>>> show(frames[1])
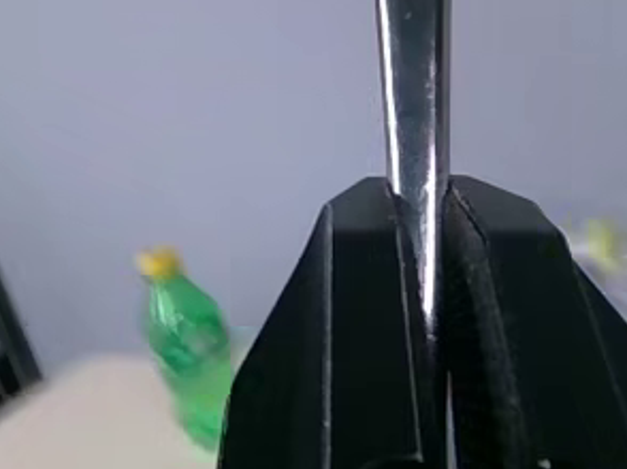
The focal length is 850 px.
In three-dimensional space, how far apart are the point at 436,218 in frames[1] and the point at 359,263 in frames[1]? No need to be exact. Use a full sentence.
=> The distance of the point at 436,218 in frames[1] from the point at 359,263 in frames[1] is about 2 centimeters.
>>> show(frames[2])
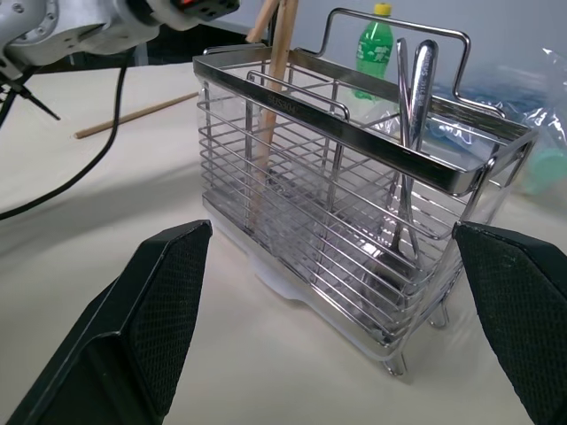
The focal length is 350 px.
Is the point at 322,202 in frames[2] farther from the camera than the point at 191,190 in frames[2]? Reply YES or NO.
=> NO
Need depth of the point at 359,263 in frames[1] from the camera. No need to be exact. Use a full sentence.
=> The camera's distance to the point at 359,263 in frames[1] comes out to 8 centimeters.
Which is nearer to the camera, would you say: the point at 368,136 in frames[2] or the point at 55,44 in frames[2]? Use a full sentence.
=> Depth-wise, of the point at 368,136 in frames[2] and the point at 55,44 in frames[2], the nearer is the point at 368,136 in frames[2].
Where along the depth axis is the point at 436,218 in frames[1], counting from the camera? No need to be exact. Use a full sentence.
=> Measured from the camera, the point at 436,218 in frames[1] is 9 centimeters away.
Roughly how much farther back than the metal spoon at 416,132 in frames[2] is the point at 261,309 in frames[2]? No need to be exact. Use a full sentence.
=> The offset in depth of the point at 261,309 in frames[2] relative to the metal spoon at 416,132 in frames[2] is 4 centimeters.
